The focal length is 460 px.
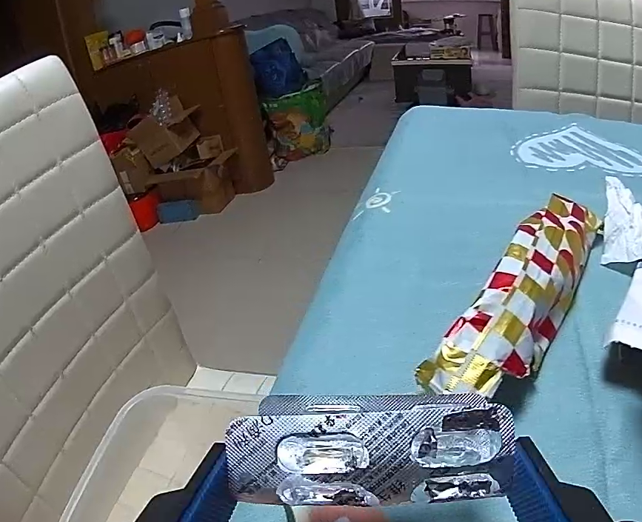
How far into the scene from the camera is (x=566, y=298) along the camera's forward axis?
0.719ft

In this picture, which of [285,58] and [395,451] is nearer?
[395,451]

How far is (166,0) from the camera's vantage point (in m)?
2.280

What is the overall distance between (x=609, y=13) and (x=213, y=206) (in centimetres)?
196.3

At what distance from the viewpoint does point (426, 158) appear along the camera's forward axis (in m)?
0.430

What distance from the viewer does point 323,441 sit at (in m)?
0.105

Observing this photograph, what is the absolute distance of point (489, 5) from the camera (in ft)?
15.854

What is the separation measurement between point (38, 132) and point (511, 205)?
47.2 centimetres

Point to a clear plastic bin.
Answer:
(127, 438)

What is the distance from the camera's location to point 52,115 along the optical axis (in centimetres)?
42.6

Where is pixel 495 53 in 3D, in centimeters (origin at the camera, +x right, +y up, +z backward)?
(212.4, 274.9, -513.8)

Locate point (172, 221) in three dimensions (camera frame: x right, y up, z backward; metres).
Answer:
(-0.765, 0.220, -2.269)

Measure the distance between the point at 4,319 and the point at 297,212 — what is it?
1739 mm

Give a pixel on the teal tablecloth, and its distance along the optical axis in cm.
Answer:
(445, 210), 33.9 cm

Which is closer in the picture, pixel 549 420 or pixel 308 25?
pixel 549 420

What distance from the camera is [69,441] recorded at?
0.443 m

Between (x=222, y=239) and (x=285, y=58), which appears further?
(x=285, y=58)

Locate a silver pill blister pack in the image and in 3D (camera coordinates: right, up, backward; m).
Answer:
(369, 449), at (0.011, -0.045, -0.103)

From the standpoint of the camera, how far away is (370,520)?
15.0 centimetres

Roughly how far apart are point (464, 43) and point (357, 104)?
0.996m
